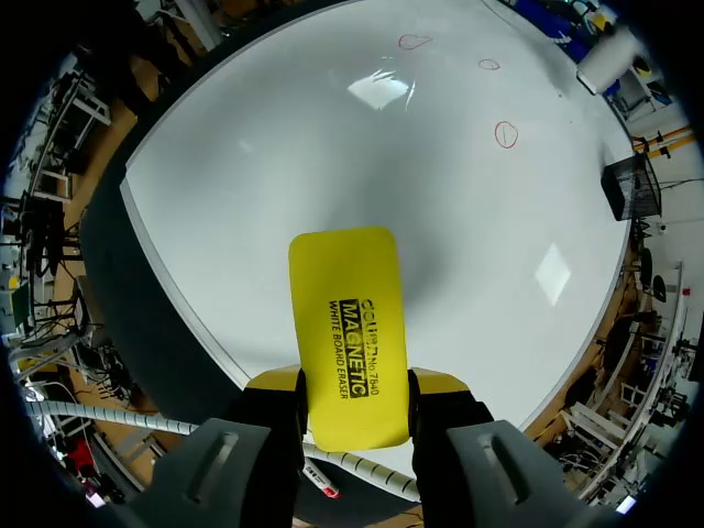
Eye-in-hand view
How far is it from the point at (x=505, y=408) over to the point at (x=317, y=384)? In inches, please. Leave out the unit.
8.3
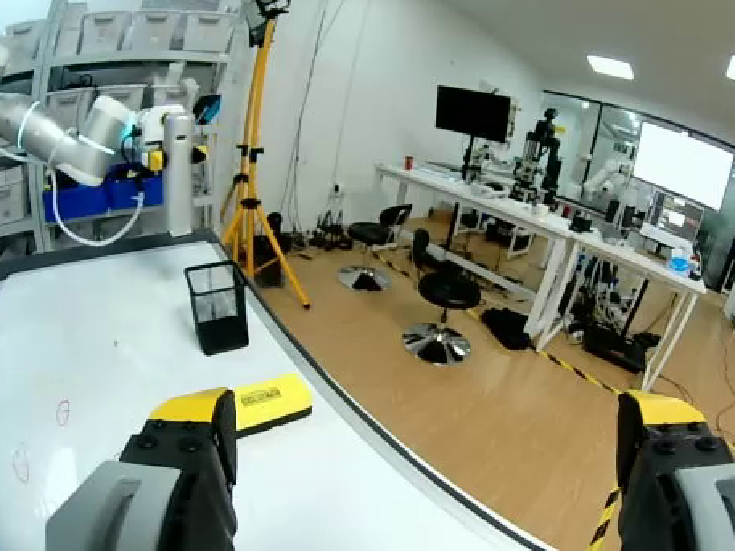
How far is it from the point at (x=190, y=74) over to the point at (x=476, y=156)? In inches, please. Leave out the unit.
109.6
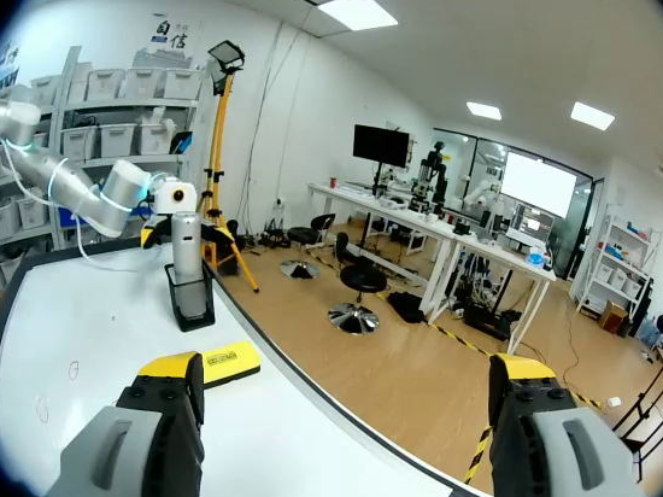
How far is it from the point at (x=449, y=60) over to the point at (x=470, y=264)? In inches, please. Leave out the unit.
103.0
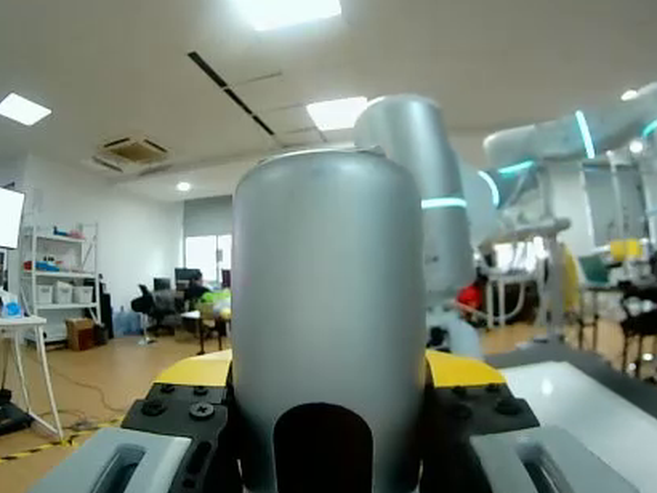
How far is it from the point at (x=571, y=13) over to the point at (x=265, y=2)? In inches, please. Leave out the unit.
86.1
